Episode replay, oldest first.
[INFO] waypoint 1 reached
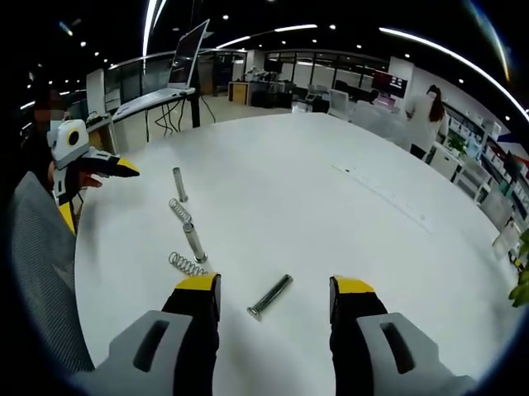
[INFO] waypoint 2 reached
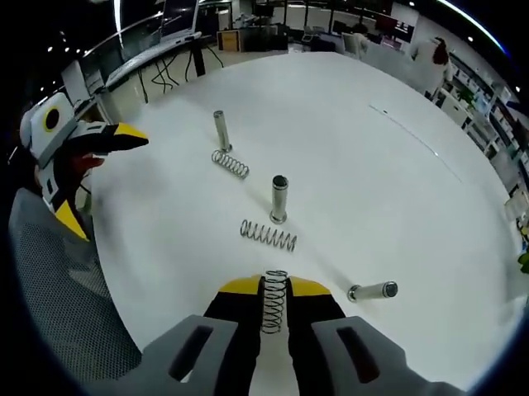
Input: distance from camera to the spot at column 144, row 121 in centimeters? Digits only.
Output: 28.9
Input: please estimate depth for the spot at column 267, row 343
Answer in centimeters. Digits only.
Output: 11.3
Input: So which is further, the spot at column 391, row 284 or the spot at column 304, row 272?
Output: spot at column 304, row 272
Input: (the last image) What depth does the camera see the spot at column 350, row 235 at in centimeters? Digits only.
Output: 16.3
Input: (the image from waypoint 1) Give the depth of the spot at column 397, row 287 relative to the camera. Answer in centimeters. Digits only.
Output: 17.0
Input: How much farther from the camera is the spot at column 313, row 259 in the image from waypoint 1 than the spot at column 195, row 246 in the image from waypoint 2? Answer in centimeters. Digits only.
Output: 4.8
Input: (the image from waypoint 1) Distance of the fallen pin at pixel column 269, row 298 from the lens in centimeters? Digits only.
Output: 15.5
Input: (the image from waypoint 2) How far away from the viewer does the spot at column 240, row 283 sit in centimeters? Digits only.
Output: 9.5
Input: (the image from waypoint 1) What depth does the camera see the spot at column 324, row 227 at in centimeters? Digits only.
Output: 24.7
